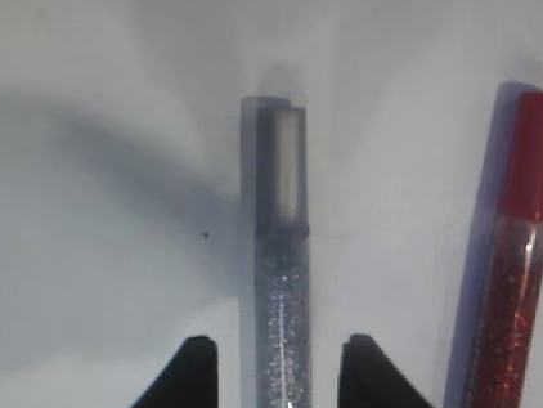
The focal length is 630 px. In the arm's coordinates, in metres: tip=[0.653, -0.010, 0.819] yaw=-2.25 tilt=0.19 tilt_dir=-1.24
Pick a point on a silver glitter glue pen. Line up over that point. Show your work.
Silver glitter glue pen: pixel (281, 349)
Where the gripper would land: (260, 303)
Gap right in the picture ~ 0.005 m
Gap up in the picture ~ -0.013 m
Picture right, in the arm's axes = (cos(yaw), sin(yaw)) = (cos(-2.25), sin(-2.25)) = (-0.628, -0.778)
Picture up, in the arm's axes = (-sin(yaw), cos(yaw)) = (0.778, -0.628)
Move = gap right * picture right + gap up * picture up = 0.005 * (-0.628, -0.778) + (-0.013) * (0.778, -0.628) = (-0.013, 0.004) m
Goal = tip + move = (0.653, -0.010) + (-0.013, 0.004) = (0.640, -0.006) m
Distance to move = sqrt((-0.013)**2 + 0.004**2) = 0.014 m
Lined up already (within 0.02 m)? 0.014 < 0.02, so yes
